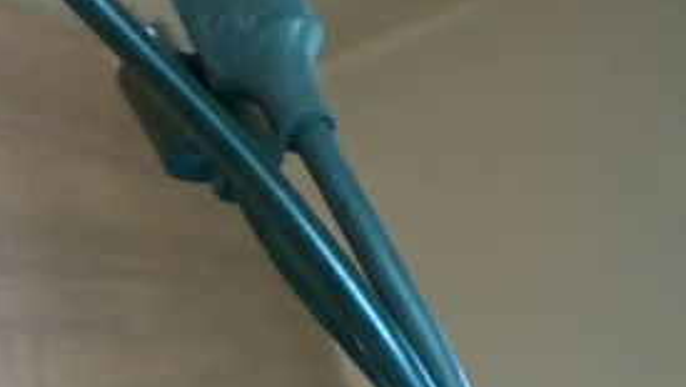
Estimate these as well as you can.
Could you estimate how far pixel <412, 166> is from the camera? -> Somewhere near 99.4 cm.
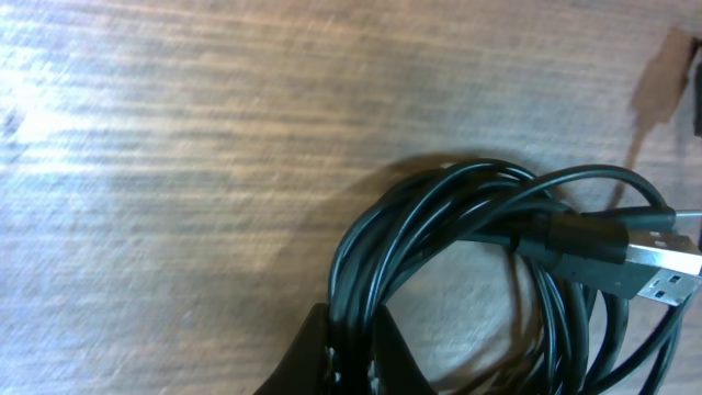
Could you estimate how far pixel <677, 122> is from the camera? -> Somewhere near 12.4 cm.
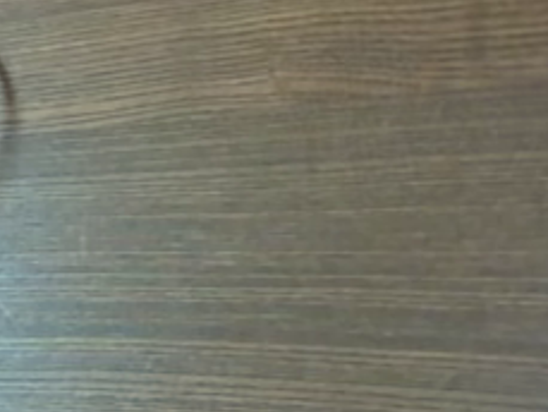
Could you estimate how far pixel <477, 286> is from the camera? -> Somewhere near 28.5 cm.
